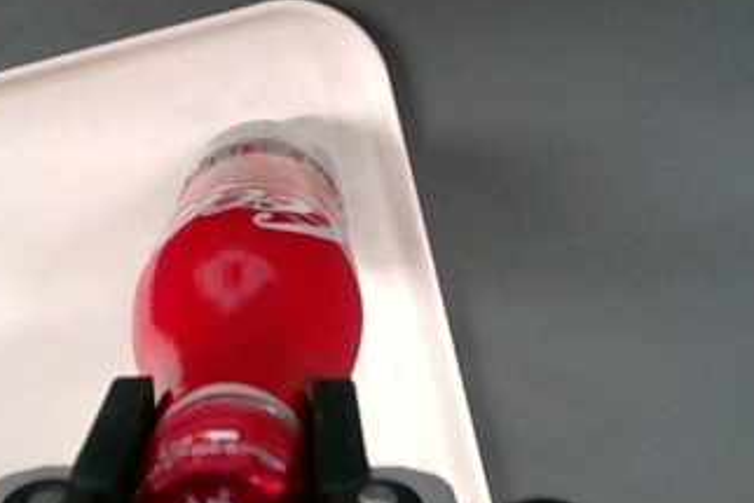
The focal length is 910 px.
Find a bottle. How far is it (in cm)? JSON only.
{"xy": [249, 293], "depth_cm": 16.0}
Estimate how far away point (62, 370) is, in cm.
33.7
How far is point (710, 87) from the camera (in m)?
0.30
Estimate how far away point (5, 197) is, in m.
0.33
